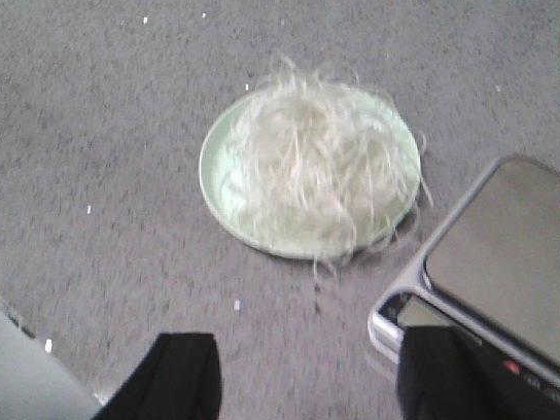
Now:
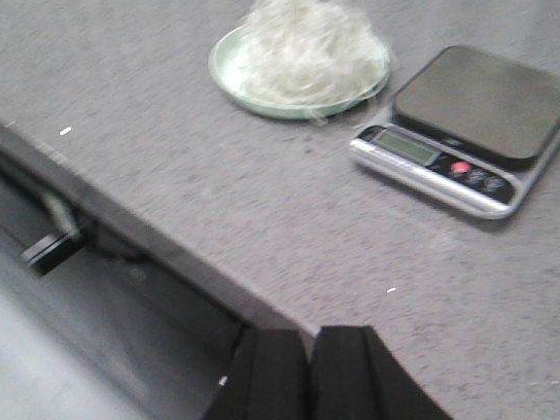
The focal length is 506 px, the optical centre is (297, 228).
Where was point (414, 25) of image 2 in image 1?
[457, 83]
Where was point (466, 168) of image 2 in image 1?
[517, 370]
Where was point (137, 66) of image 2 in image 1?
[112, 155]
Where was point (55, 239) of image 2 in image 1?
hidden
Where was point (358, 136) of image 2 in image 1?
[380, 310]
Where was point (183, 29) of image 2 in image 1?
[170, 88]
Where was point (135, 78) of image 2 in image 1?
[109, 178]
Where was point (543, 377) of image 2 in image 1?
out of view
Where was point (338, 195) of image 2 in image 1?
[351, 391]
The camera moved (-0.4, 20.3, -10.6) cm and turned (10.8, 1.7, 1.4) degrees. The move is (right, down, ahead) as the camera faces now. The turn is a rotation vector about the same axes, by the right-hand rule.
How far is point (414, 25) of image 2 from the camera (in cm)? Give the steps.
Match in image 1: (457, 83)
Lens distortion: small
Corrected for the turn = (457, 83) rotated by (-10.8, -1.7, -1.4) degrees = (433, 179)
Parallax in y = 179 - 25 = 154 px
Pixels from centre = 179 - 228 = -49 px
Depth = (focal length · move down - pixels from centre · move ahead) / parallax = (506 · 20.3 - (-49) · (-10.6)) / 154 = (10271.8 - 519.4) / 154 = 9752.4 / 154 = 63.3 cm
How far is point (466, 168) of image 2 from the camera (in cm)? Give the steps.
Match in image 1: (517, 370)
Lens distortion: small
Corrected for the turn = (517, 370) rotated by (-10.8, -1.7, -1.4) degrees = (520, 472)
Parallax in y = 472 - 168 = 304 px
Pixels from centre = 472 - 228 = 244 px
Depth = (focal length · move down - pixels from centre · move ahead) / parallax = (506 · 20.3 - 244 · (-10.6)) / 304 = (10271.8 - (-2586.4)) / 304 = 12858.2 / 304 = 42.3 cm
